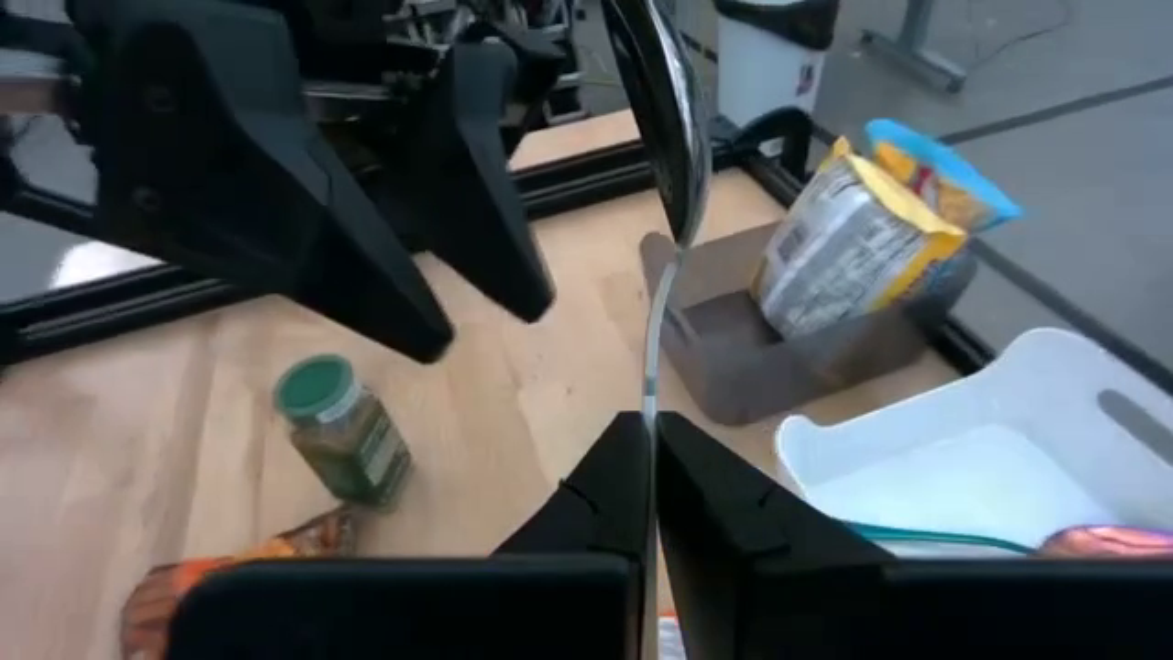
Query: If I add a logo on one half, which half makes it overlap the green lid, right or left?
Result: Left.
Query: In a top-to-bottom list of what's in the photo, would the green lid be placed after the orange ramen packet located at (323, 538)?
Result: No.
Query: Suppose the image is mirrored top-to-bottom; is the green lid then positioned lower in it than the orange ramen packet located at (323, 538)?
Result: Yes.
